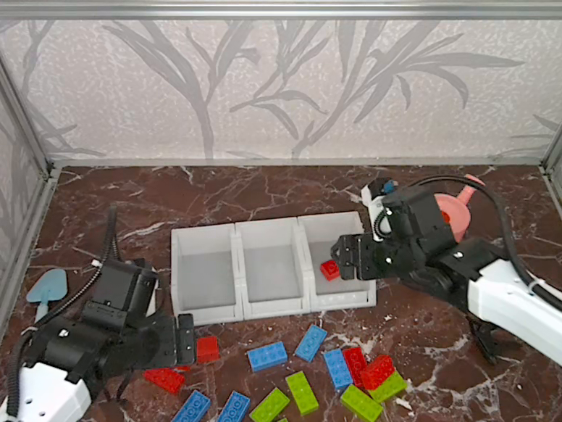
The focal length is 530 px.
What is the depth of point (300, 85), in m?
1.114
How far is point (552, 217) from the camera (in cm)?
114.2
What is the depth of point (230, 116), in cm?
118.2
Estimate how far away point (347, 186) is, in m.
1.188
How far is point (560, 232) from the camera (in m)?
1.113
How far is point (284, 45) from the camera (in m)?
1.048
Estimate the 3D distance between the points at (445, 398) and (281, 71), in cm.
68.7
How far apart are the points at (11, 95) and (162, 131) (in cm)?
31.2
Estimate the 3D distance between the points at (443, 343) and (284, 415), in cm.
31.5
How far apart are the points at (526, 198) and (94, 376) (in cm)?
98.6
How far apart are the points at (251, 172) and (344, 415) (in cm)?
57.0
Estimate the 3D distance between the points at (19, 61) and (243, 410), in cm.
79.7
